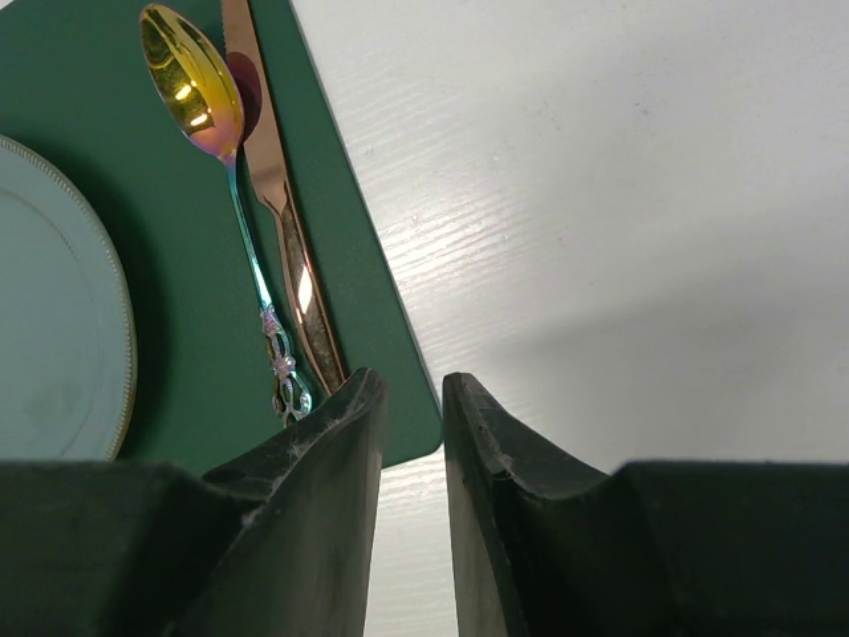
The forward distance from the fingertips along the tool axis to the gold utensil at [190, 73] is 141 millimetres.
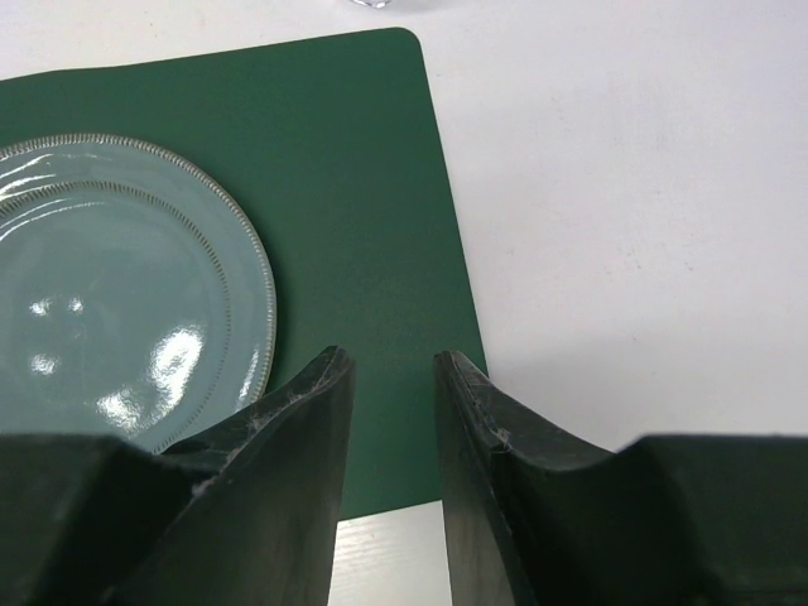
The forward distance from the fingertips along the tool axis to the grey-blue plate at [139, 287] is 107 millimetres.
